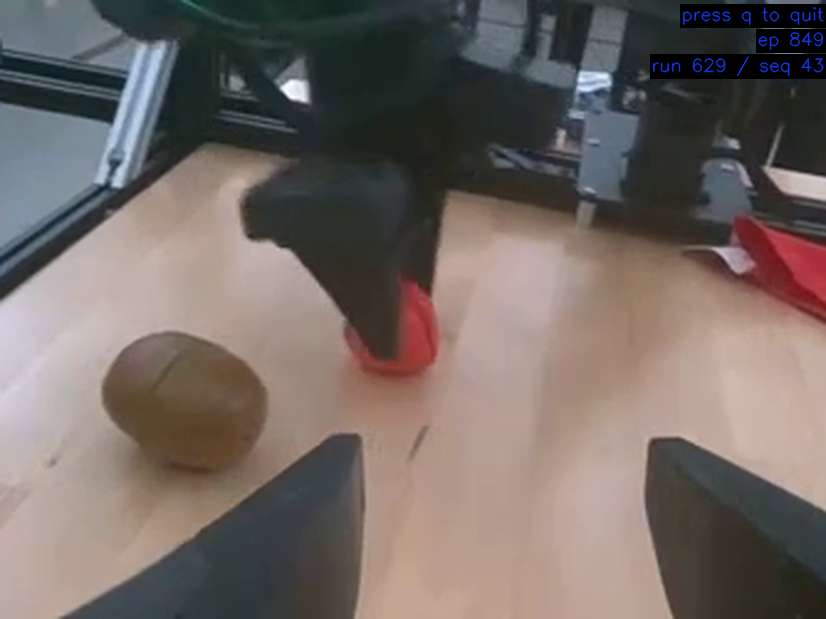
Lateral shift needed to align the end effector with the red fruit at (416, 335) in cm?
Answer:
1.0 cm to the left
